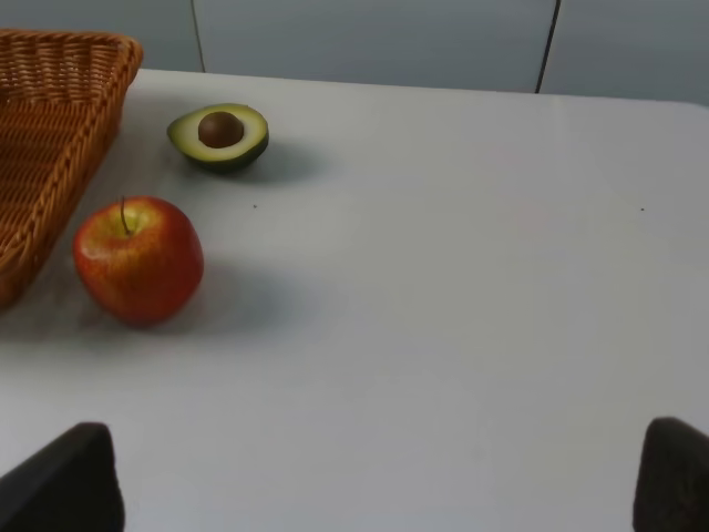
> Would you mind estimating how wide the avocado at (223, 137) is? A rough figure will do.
Around 3 inches
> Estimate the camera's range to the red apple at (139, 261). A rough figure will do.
Around 16 inches
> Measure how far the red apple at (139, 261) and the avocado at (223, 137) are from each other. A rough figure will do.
Around 7 inches
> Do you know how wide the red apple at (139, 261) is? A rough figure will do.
Around 3 inches
